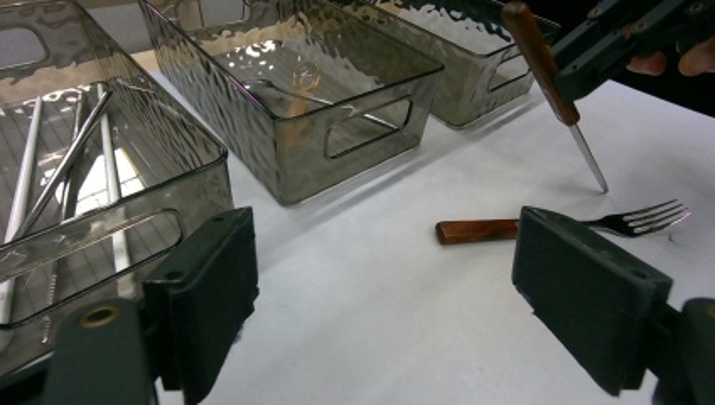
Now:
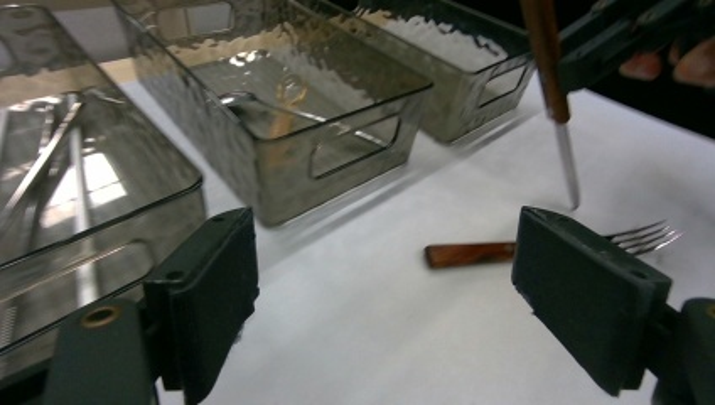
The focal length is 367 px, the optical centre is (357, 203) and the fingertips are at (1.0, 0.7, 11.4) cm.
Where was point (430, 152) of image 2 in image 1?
[442, 136]
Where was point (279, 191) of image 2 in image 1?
[296, 170]
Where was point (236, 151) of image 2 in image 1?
[256, 131]
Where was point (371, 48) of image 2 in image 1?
[383, 33]
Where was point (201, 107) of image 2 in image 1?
[222, 91]
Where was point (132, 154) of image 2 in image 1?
[156, 136]
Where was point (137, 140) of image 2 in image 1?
[161, 124]
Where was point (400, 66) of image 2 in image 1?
[411, 51]
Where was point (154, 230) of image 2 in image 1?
[181, 202]
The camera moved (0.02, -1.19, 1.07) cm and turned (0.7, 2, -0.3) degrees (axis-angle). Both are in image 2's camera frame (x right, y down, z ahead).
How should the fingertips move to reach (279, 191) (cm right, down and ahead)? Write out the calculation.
Match in image 1: (296, 170)
Lens distortion: small
With the camera's turn undone = (296, 170) rotated by (-0.7, -2, 0.3) degrees = (283, 174)
Parallax in y = 174 − 191 = -17 px
Pixels from centre = 174 − 203 = -29 px
Depth = (focal length × move down − pixels from centre × move ahead) ÷ parallax = (367 × (-1.19) − (-29) × 1.07) ÷ (-17) = (-436.73 − (-31.03)) ÷ (-17) = -405.7 ÷ (-17) = 23.9 cm
Right of the camera = (x − centre x) × depth ÷ focal length = (279 − 357) × 23.9 ÷ 367 = -5.1 cm
Down from the camera = (y − centre y) × depth ÷ focal length = (191 − 203) × 23.9 ÷ 367 = -0.8 cm
Offset = (right, down, depth) − fingertips = (-5.1, -0.8, 23.9) − (1.0, 0.7, 11.4) = (-6.1, -1.5, 12.5) cm
Between the fingers? no
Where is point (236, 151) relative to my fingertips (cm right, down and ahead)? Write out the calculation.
Match in image 1: (256, 131)
Lens distortion: small, but there's too little parallax to triangulate reliably
Depth ≈ 23.4 cm
Right of the camera = (x − centre x) × depth ÷ focal length = (236 − 357) × 23.4 ÷ 367 = -7.7 cm
Down from the camera = (y − centre y) × depth ÷ focal length = (151 − 203) × 23.4 ÷ 367 = -3.3 cm
Offset = (right, down, depth) − fingertips = (-7.7, -3.3, 23.4) − (1.0, 0.7, 11.4) = (-8.7, -4.0, 12.0) cm
Between the fingers? no
